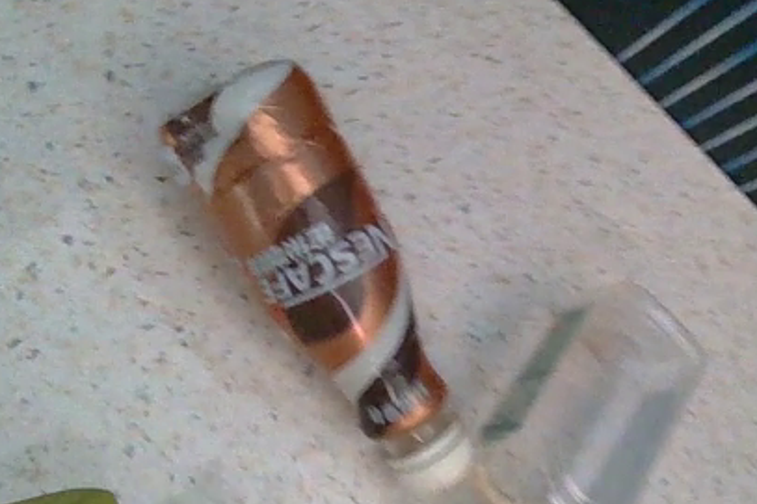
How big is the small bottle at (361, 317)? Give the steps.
Actual size ~ 16.1 cm
Endpoints: (223, 88), (459, 478)
Apparent size = sqrt((459 - 223)**2 + (478 - 88)**2) = 456 px
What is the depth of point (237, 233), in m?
0.239
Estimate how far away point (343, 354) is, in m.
0.251
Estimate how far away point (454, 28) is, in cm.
36.1
